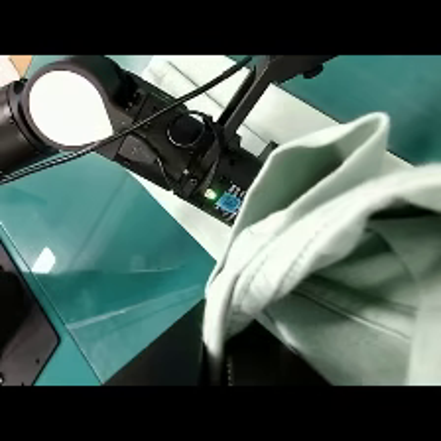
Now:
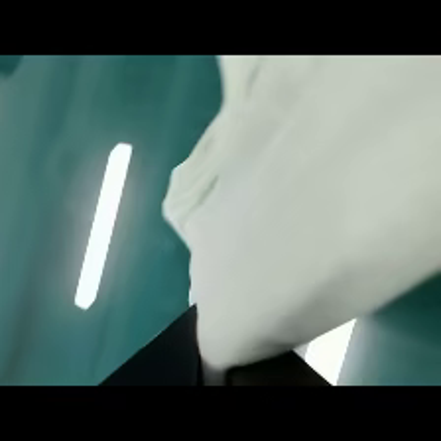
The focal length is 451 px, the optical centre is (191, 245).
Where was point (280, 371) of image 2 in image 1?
on the gripper
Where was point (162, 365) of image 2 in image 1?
on the gripper
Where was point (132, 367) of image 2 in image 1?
on the gripper
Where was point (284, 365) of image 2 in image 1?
on the gripper
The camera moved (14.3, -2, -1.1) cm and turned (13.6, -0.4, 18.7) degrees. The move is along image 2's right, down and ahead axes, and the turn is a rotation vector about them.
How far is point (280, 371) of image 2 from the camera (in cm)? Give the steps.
In image 1: it moves with the camera, so can't triangulate
Estimated depth ≈ 11.1 cm
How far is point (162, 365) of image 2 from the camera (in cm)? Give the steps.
In image 1: it moves with the camera, so can't triangulate
Estimated depth ≈ 11.4 cm
